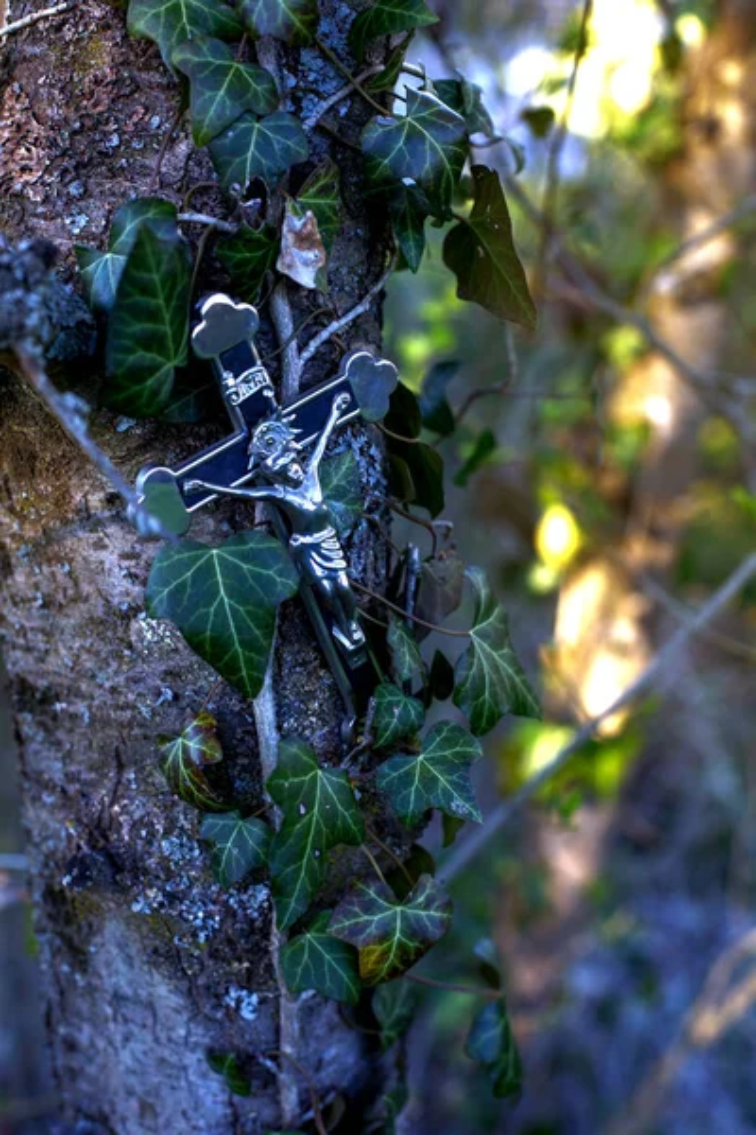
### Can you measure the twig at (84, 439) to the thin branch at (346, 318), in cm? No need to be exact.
About 12 centimetres, straight-line.

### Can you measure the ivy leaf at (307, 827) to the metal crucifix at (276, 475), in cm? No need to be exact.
About 12 centimetres, straight-line.

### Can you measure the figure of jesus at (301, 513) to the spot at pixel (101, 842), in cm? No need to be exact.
About 16 centimetres, straight-line.

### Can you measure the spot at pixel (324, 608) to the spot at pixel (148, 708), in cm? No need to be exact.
About 8 centimetres, straight-line.

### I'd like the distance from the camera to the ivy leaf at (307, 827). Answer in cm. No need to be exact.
Its depth is about 46 centimetres.

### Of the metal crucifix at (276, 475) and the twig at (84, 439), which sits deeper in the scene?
Farther: the metal crucifix

